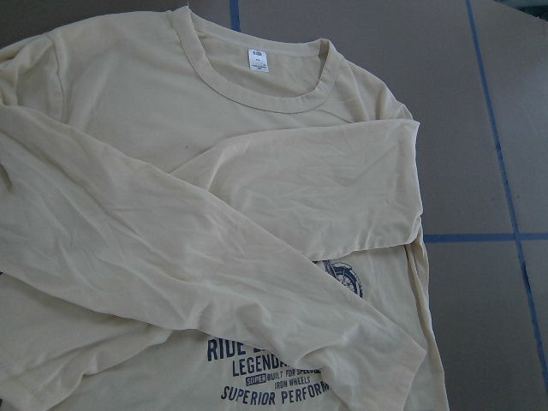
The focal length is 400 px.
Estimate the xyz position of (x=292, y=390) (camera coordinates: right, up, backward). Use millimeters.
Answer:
(16, -162, -353)

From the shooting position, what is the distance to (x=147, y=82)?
36.1 centimetres

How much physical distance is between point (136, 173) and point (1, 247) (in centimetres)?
11.0

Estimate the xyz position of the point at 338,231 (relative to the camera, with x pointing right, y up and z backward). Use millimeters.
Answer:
(66, -24, -407)

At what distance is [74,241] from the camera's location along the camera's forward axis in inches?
11.78

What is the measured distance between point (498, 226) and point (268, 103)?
35.5 centimetres

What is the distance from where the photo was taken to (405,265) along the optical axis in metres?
0.44

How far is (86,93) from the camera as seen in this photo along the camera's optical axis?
335mm

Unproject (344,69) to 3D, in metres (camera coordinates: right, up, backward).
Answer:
(0.082, 0.161, -0.465)

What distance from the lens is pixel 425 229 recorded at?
1.552 feet

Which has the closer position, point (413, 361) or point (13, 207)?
point (13, 207)

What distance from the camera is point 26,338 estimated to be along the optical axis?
0.27 meters

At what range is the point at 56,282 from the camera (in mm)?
283

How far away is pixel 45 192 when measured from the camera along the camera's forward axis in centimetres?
30.4

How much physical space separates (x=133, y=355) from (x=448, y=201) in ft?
1.31

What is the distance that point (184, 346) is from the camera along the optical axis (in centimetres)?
32.2

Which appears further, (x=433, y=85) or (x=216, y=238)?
(x=433, y=85)

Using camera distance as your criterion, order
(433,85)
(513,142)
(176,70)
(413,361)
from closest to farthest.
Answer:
(176,70), (413,361), (433,85), (513,142)

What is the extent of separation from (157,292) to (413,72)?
43.1 centimetres

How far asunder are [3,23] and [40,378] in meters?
0.28

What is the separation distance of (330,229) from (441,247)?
163 millimetres

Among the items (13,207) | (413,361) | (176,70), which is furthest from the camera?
(413,361)

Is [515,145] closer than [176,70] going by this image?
No
